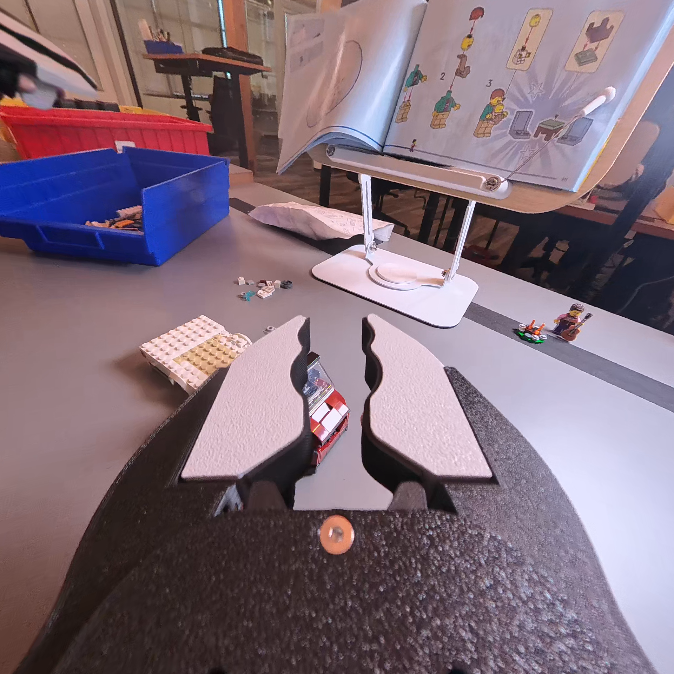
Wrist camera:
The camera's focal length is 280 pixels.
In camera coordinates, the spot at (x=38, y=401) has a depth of 221 mm.
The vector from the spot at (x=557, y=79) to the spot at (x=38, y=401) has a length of 486 mm.
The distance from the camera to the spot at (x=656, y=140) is 1045 mm.
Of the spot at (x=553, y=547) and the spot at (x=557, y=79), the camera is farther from the spot at (x=557, y=79).
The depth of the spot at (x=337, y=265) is 452 mm.
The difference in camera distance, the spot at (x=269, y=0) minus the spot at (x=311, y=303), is 4076 mm.
